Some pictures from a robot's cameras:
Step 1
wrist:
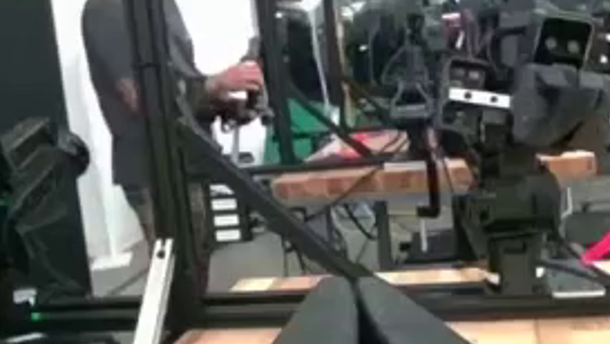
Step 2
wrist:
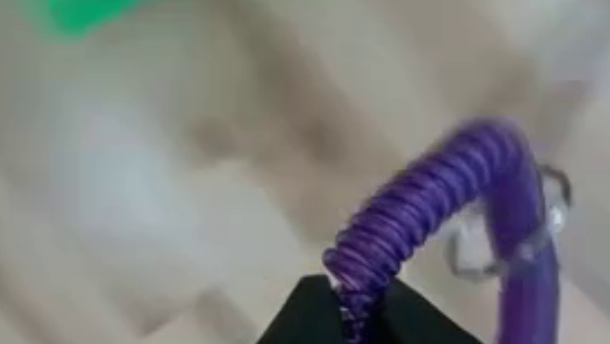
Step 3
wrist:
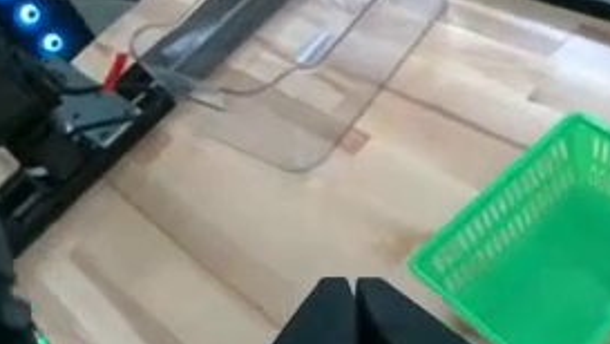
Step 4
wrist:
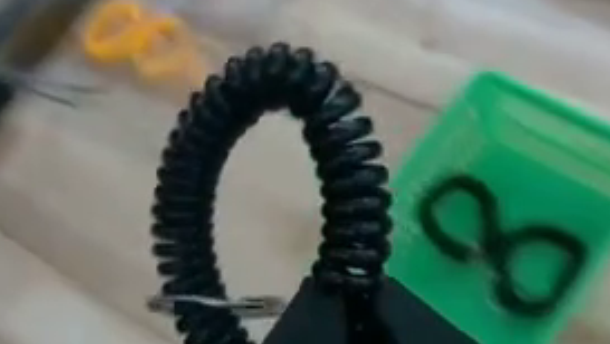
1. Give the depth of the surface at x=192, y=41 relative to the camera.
56.5 cm
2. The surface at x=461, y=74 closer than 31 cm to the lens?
no
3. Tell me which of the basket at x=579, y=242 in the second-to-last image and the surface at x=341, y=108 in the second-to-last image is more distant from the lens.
the surface at x=341, y=108 in the second-to-last image
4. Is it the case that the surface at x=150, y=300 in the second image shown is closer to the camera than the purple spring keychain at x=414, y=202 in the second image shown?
no
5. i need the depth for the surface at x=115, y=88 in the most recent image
56.6 cm
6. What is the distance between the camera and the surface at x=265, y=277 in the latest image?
45.3 cm
